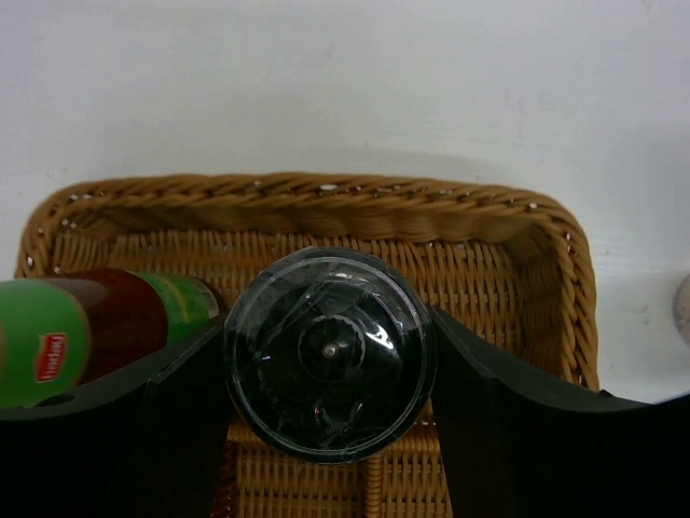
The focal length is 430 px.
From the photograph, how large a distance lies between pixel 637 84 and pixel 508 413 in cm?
30.3

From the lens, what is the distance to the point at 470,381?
0.091m

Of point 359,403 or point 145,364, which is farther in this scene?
point 359,403

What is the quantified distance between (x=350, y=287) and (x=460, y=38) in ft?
0.796

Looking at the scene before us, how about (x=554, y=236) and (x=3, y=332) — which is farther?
(x=554, y=236)

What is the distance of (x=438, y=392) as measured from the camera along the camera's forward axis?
123mm

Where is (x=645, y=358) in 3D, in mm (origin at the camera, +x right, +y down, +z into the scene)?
(185, 60, 260)

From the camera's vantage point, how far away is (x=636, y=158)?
27.4 centimetres

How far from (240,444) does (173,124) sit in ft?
0.699

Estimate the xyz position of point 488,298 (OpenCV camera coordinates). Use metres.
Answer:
(0.085, 0.021, 0.253)

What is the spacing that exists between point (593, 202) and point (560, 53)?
0.342 feet

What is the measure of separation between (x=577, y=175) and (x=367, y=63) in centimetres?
15.8

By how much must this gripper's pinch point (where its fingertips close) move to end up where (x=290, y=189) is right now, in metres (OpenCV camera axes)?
(-0.024, -0.057, 0.069)

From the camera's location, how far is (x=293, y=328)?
0.120 meters

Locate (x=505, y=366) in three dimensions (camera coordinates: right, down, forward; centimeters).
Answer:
(3.4, 2.2, 9.0)

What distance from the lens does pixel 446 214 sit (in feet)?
0.721

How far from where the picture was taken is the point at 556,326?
21.2cm

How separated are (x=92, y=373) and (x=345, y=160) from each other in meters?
0.193

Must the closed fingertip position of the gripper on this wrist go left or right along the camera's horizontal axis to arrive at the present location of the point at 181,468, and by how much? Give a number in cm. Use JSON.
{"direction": "left", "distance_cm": 3.1}

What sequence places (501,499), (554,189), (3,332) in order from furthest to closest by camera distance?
(554,189) > (3,332) > (501,499)

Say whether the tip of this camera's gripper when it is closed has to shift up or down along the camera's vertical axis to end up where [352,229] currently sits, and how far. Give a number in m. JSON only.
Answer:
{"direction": "up", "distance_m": 0.039}

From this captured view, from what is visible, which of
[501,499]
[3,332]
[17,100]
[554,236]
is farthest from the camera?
[17,100]

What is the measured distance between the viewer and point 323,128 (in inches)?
11.14

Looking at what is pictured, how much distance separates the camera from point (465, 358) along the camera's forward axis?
0.315ft

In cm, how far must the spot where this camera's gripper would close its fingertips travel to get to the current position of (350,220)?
9.8

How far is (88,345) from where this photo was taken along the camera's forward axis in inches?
5.40
